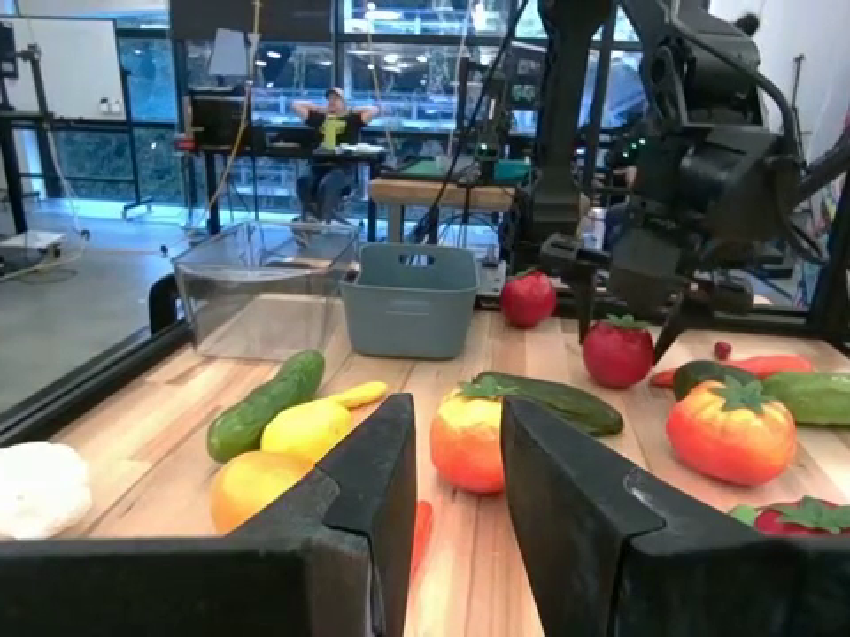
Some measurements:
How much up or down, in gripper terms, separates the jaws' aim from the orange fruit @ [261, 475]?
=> Down 130 mm
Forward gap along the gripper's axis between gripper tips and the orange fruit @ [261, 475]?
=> Approx. 171 mm
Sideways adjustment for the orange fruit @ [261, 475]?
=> Left 90 mm
